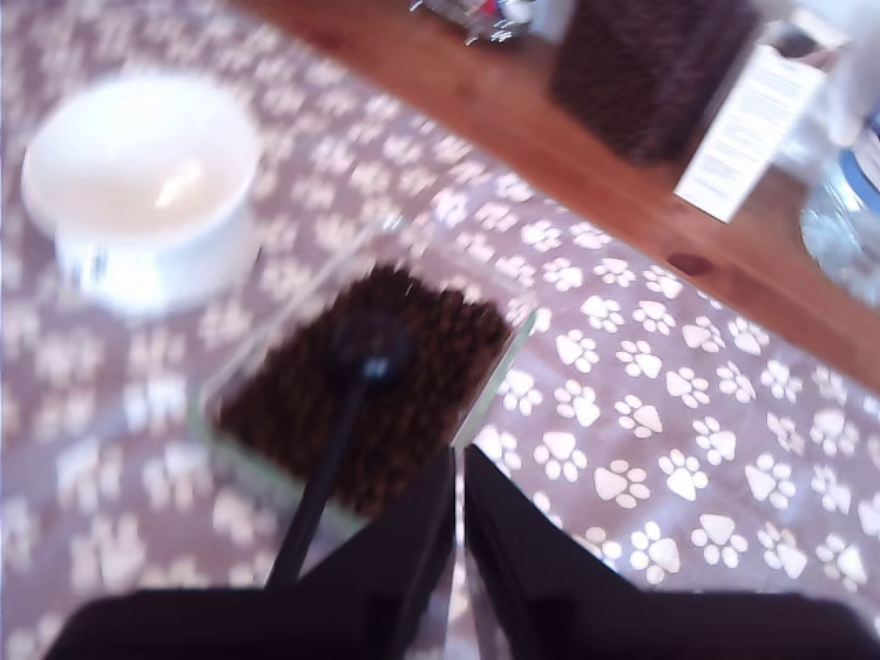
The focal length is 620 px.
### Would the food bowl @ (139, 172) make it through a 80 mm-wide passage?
No.

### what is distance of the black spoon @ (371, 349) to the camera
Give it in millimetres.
About 311 mm from the camera.

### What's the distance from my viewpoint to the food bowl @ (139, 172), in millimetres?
389 mm or so.

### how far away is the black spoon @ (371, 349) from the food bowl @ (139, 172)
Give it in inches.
~8.0 in

